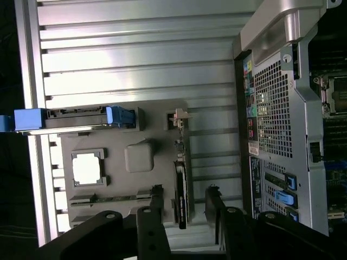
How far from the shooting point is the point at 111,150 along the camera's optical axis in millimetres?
362

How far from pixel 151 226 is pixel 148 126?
0.908ft

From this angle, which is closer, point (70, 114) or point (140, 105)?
point (70, 114)

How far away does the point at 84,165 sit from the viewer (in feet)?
1.138

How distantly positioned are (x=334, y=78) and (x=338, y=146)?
11.4 centimetres

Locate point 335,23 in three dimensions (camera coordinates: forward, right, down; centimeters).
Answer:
(29.9, 23.1, -15.5)

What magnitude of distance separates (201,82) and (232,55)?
0.072 metres

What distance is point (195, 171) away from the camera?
1.219 ft

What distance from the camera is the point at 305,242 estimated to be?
0.281ft

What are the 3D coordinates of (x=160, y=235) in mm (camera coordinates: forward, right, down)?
(87, -5, 42)

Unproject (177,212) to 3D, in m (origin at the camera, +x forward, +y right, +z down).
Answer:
(0.302, 0.007, 0.113)

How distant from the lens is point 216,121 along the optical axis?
0.368 metres

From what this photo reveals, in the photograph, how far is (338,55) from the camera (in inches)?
13.69

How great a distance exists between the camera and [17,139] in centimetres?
118.1

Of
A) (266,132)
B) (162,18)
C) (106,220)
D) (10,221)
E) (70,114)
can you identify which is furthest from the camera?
(10,221)

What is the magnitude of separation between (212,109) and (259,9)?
0.162m

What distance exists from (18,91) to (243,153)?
51.75 inches

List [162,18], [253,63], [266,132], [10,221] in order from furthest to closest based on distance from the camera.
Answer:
1. [10,221]
2. [162,18]
3. [253,63]
4. [266,132]

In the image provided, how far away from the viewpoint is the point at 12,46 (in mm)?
1176

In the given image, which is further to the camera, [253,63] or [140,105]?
[140,105]

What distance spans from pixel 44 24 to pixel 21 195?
1185mm

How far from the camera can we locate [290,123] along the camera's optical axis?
0.746ft
